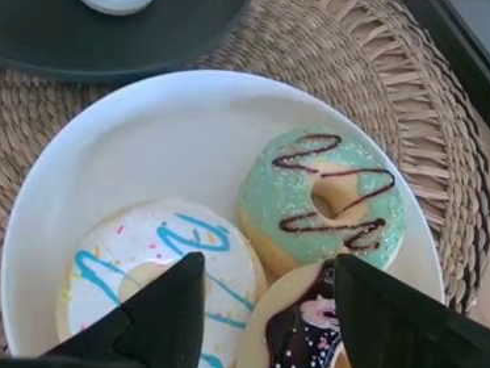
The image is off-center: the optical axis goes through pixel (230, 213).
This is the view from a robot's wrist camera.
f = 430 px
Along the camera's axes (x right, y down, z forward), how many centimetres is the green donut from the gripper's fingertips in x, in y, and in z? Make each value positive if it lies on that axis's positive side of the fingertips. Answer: (3.0, -4.2, 9.3)
